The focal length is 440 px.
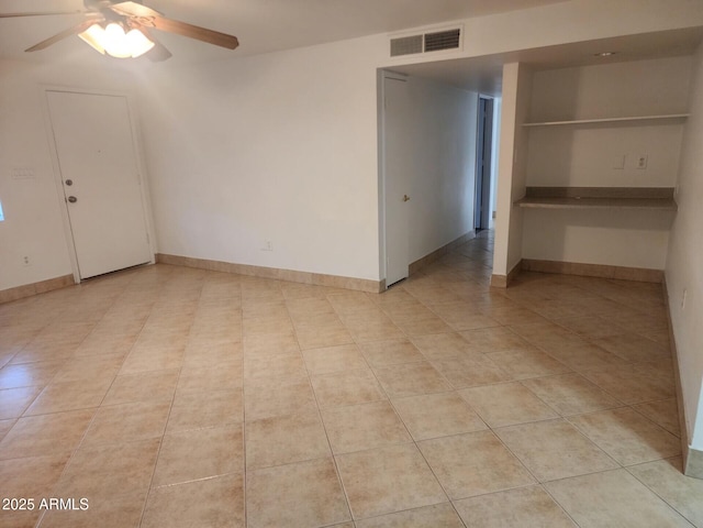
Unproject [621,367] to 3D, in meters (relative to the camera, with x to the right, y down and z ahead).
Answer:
(1.75, 0.68, 2.84)

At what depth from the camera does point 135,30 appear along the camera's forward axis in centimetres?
259

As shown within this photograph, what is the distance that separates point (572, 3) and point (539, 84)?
1582 millimetres

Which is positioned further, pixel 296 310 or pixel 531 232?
pixel 531 232

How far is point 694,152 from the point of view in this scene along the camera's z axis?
3.04 m

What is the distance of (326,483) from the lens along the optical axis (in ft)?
6.34

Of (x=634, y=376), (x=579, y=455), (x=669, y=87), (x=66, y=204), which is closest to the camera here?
(x=579, y=455)

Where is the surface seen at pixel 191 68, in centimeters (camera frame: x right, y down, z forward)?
(-183, -223, 499)

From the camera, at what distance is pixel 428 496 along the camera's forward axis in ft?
6.04

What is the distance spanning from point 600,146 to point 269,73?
11.5 feet

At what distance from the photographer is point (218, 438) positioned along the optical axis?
2.27 meters

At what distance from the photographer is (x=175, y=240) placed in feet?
19.0

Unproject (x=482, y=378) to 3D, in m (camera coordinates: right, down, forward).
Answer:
(0.83, 0.72, 2.75)

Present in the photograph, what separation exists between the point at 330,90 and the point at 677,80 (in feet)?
10.6

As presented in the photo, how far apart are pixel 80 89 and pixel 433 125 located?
4086mm

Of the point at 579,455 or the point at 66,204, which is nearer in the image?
the point at 579,455

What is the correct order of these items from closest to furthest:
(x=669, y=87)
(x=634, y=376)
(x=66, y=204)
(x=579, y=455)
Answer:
(x=579, y=455)
(x=634, y=376)
(x=669, y=87)
(x=66, y=204)

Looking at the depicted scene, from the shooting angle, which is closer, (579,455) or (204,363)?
(579,455)

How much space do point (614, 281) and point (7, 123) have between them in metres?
6.47

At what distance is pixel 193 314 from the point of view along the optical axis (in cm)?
409

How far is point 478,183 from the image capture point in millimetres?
7656

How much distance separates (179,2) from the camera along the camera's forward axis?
2.88 meters

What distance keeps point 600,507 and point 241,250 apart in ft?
14.4
